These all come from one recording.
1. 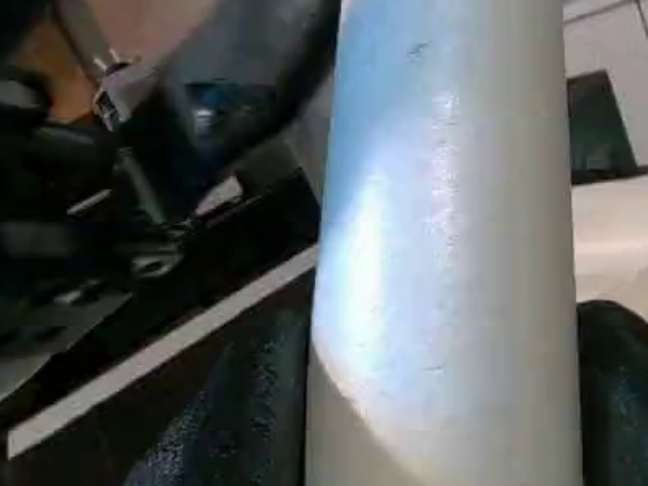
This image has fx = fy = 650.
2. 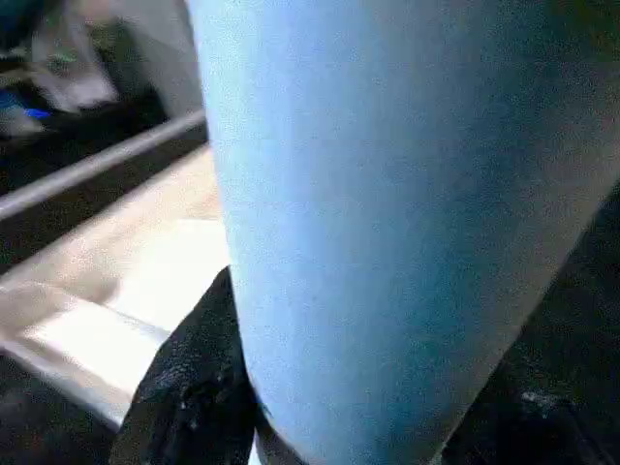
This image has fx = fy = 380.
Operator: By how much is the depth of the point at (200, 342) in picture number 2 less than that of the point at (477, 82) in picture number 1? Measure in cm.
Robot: 2.1 cm
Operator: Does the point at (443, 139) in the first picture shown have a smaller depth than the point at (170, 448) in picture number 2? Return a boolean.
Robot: False
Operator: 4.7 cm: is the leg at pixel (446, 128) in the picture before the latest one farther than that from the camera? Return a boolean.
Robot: True
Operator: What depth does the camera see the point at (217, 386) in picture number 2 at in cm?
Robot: 6.5 cm
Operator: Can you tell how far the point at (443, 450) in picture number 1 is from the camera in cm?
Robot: 7.3 cm
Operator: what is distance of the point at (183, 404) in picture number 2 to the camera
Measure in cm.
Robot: 6.0 cm
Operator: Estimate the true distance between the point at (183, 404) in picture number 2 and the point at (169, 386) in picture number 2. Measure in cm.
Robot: 0.4 cm
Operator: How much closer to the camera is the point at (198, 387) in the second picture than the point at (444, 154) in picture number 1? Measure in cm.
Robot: 2.4 cm
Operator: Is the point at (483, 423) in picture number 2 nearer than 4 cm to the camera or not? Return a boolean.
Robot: False
